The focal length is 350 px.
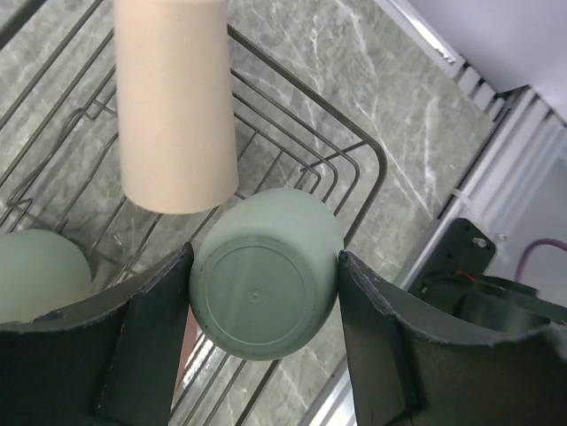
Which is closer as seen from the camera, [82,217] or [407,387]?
[407,387]

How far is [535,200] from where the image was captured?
1.459ft

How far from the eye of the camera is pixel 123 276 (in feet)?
1.065

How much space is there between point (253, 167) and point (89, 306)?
27.9cm

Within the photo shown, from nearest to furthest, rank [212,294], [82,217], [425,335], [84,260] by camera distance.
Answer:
[425,335] → [212,294] → [84,260] → [82,217]

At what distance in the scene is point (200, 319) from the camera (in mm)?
130

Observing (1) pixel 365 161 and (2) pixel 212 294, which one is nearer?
(2) pixel 212 294

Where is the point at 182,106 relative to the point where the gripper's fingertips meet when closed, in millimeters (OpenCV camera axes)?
(-53, -82, 54)

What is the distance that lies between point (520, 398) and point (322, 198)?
0.335m

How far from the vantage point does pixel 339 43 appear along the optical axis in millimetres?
372

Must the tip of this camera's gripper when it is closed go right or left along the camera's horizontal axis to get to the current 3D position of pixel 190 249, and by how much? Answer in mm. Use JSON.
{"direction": "left", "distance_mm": 31}

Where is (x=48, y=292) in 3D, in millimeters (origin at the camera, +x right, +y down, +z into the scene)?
(-152, 50, 223)

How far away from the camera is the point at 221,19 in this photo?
0.645ft

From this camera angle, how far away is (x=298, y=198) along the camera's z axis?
0.170 m

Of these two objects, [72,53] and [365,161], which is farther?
[365,161]

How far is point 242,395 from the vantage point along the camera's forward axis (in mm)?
357

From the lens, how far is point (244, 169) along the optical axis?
1.148 ft

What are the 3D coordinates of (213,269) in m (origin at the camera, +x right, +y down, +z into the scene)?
(-0.025, 0.020, 0.127)

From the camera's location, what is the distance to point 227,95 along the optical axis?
0.222 meters

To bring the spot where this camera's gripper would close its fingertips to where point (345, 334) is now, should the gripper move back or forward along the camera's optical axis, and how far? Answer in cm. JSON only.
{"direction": "back", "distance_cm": 2.0}

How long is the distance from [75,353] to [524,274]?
0.520m

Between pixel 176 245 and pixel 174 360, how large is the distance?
0.228m

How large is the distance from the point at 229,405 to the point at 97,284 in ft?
0.588

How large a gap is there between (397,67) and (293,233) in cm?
33.8

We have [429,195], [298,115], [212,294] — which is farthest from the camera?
[429,195]

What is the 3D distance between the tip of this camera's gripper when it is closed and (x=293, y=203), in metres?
0.026

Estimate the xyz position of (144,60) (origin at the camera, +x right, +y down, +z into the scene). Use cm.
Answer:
(-7.6, -8.6, 19.1)
